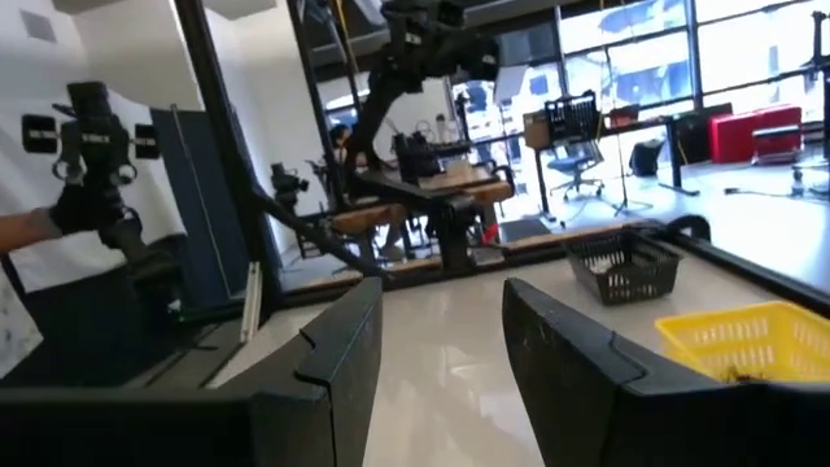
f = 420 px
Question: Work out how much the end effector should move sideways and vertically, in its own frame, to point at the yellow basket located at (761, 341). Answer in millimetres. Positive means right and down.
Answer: 301, 168

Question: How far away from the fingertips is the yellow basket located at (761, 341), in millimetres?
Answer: 409

